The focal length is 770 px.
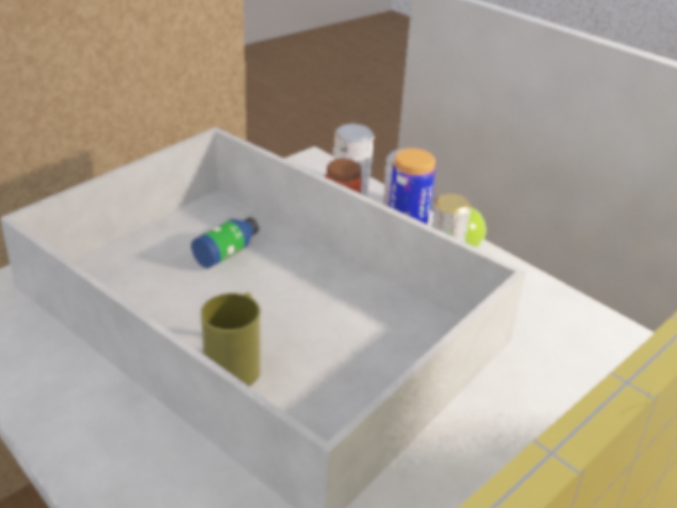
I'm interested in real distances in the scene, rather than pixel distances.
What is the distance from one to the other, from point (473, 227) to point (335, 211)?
215 mm

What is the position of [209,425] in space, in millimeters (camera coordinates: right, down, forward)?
(-149, 196, 906)

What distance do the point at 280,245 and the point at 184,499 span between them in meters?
0.486

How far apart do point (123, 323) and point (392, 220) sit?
16.07 inches

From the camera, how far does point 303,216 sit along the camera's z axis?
4.116ft

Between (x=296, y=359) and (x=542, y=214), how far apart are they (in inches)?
27.63

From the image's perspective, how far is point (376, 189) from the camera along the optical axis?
4.620 ft

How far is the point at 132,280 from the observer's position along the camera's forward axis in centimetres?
115.4

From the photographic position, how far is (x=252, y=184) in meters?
1.308

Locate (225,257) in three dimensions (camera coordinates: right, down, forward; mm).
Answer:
(-173, 5, 1182)

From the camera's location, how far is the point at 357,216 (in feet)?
3.845

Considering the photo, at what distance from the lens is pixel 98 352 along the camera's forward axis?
1.030 metres

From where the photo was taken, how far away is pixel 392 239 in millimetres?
1144

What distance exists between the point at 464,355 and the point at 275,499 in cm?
28.2

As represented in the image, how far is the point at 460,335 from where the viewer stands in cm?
92.3

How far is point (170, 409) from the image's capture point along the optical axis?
958 millimetres

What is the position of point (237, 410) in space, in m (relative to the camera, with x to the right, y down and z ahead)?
(-0.109, 0.168, 0.847)
